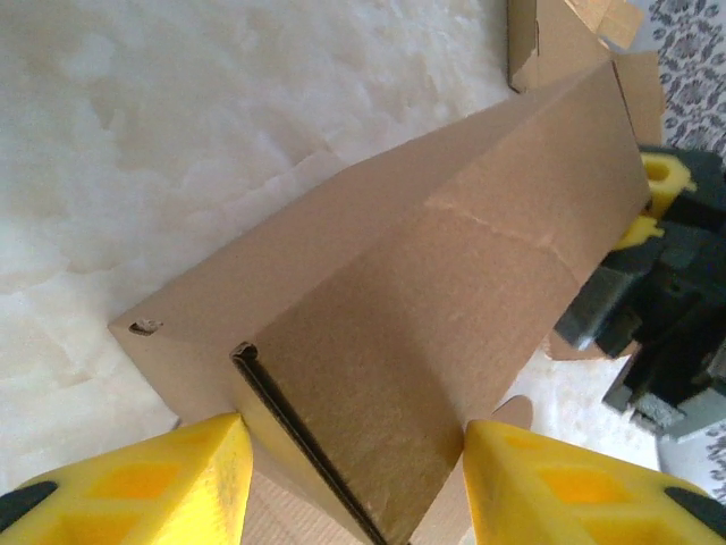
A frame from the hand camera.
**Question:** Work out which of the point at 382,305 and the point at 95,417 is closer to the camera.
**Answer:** The point at 382,305

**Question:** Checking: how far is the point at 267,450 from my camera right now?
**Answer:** 93 mm

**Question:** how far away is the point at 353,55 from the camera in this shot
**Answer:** 288 mm

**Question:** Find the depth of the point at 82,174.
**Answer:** 184 mm

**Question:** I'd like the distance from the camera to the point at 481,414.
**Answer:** 97 mm

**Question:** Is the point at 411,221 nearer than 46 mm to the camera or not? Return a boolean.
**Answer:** False

